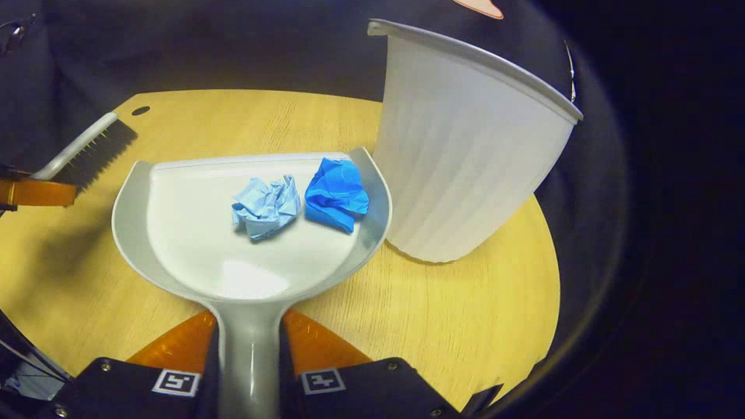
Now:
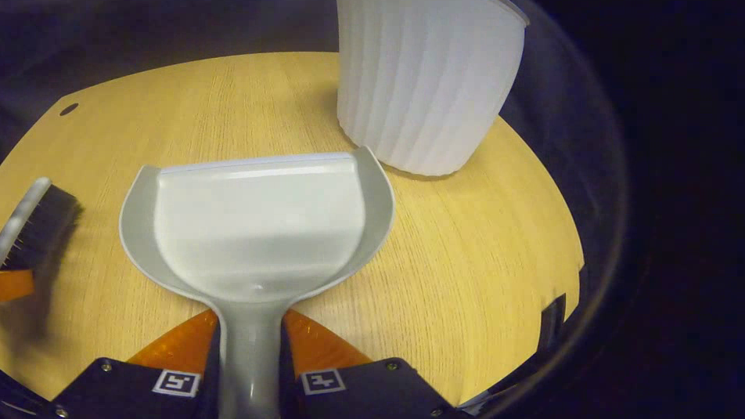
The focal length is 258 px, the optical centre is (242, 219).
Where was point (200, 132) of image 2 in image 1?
hidden
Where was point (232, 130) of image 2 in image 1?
hidden
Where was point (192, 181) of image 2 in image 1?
hidden
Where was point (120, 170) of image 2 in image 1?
hidden
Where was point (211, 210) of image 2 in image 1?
hidden
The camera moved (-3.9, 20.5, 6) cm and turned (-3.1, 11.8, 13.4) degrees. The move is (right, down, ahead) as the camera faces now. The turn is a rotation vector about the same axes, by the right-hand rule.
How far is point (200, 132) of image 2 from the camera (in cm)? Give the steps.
In image 1: hidden, so can't triangulate
Depth ≈ 29.2 cm
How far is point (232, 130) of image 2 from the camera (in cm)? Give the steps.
In image 1: hidden, so can't triangulate
Depth ≈ 28.6 cm
